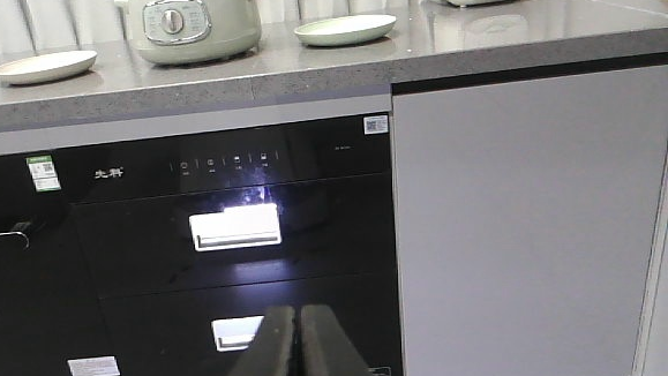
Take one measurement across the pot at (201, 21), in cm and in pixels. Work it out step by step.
True size ≈ 25.6 cm
Edge pixels: (128, 30), (259, 15)
Apparent size = √((259 - 128)² + (30 - 15)²) = 132 px
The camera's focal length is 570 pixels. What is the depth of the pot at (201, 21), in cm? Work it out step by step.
Depth = focal length × true size / apparent size = 570 × 25.6 / 132 = 110.5 cm
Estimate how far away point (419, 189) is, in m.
1.054
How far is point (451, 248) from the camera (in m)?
1.110
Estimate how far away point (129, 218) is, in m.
1.079
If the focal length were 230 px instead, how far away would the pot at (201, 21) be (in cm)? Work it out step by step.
Depth = focal length × true size / apparent size = 230 × 25.6 / 132 = 44.6 cm
